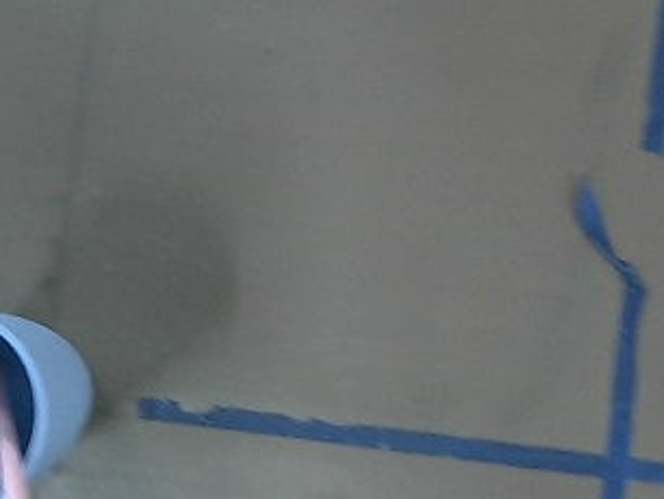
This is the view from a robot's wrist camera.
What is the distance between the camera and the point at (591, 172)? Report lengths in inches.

The camera depth at the point at (591, 172) is 17.2 inches.

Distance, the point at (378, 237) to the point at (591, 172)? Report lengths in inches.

Straight-line distance, the point at (378, 237) to the point at (591, 172): 3.7 inches.

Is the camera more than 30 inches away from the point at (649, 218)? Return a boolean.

false

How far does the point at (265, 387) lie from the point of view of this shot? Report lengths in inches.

The point at (265, 387) has a depth from the camera of 17.4 inches.

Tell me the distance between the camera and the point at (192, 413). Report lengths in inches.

In this image, the depth of the point at (192, 413) is roughly 17.5 inches.

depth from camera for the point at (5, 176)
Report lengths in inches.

Looking through the camera, the point at (5, 176) is about 17.9 inches away.

